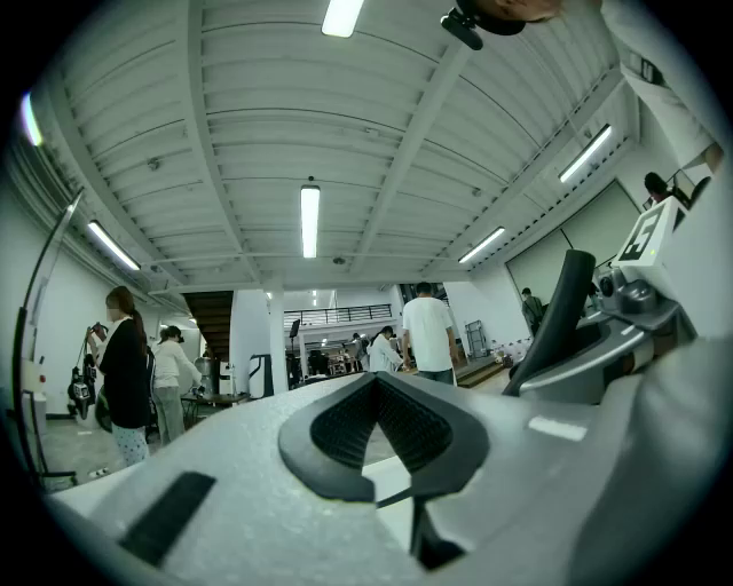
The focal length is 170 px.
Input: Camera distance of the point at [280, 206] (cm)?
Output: 188.1 cm.
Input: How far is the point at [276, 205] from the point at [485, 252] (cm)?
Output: 475.0 cm.
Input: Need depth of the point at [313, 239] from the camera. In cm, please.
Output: 212.3 cm.
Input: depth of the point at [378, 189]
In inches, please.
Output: 77.6 in.
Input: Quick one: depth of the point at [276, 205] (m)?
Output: 1.850 m.
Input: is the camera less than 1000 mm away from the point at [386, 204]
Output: No.
